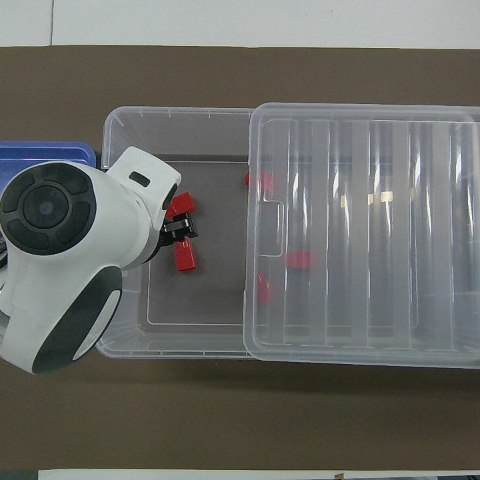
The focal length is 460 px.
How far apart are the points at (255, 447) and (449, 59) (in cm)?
82.0
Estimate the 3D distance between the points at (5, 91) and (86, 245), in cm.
71.6
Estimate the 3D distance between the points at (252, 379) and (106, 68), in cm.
65.6
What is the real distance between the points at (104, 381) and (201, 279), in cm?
25.4
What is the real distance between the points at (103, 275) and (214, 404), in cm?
52.4
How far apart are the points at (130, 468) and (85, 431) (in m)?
0.105
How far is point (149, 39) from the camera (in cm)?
90.5
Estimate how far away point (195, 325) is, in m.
0.840
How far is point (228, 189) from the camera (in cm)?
87.1
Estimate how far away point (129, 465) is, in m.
0.813
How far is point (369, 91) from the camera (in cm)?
88.8
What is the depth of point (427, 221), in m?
0.680
